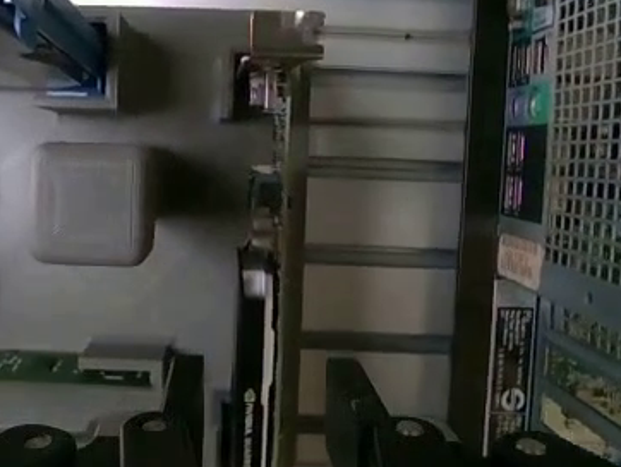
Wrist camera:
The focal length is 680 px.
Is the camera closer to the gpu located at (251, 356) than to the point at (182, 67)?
Yes.
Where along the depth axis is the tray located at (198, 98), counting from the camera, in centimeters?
The camera is 28.9 cm from the tray located at (198, 98).
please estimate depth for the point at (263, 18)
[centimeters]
The camera is 17.1 cm from the point at (263, 18).
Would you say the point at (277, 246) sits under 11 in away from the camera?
Yes.
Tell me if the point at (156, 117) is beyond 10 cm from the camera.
Yes.
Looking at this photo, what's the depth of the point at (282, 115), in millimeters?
The point at (282, 115) sits about 222 mm away.
